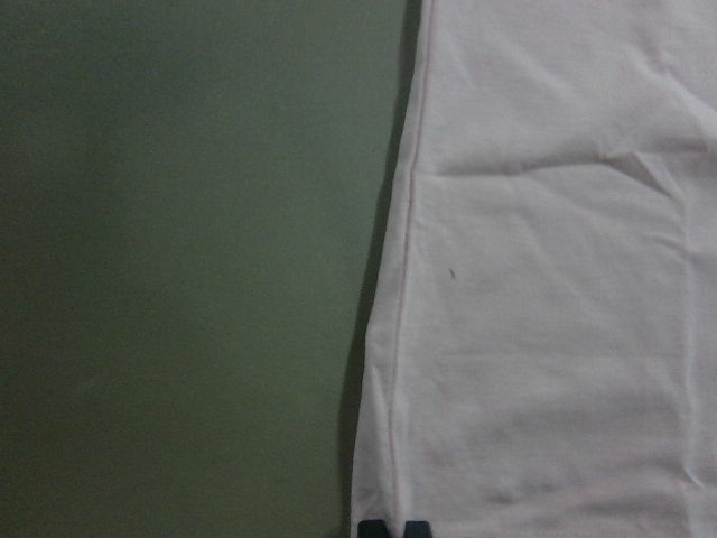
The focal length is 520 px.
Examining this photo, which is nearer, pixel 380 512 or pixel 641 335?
pixel 380 512

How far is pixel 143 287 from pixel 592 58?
0.186m

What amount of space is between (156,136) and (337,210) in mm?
63

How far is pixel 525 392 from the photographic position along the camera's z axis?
0.186 metres

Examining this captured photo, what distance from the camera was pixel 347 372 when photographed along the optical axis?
171 millimetres

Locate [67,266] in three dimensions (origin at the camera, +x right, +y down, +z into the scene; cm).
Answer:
(-9.0, -0.2, 16.0)

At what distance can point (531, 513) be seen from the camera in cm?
18.3

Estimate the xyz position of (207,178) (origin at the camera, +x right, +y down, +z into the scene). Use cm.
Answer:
(-4.9, -3.0, 16.8)

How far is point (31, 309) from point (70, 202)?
0.114 feet

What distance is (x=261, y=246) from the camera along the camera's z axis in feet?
0.555

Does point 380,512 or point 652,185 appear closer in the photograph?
point 380,512

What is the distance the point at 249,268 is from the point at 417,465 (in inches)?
3.45

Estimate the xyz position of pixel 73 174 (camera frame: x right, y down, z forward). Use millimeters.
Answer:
(-90, -31, 163)

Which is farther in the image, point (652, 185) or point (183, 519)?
point (652, 185)

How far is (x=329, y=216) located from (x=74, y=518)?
0.119 metres

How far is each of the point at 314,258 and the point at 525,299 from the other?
80 millimetres

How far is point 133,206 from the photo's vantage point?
0.538 feet

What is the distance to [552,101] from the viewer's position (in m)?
0.198

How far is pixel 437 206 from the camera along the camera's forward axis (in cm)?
18.7

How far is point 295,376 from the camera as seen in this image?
0.167 meters

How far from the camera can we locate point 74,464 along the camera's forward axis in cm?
15.5
